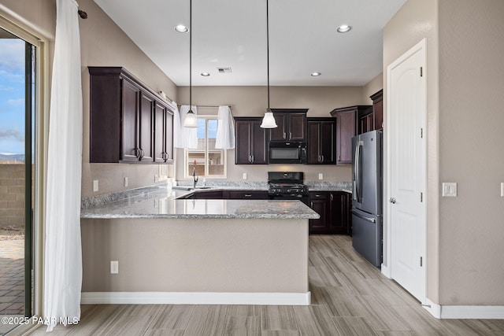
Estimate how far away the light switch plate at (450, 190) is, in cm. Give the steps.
Opposite edges: (441, 189), (457, 189)
Actual size ~ 12.7 cm
Size in pixels = 457 - 441 = 16 px
Focal length ~ 280 px
Depth = focal length * actual size / size in pixels = 280 * 12.7 / 16 = 222.2 cm
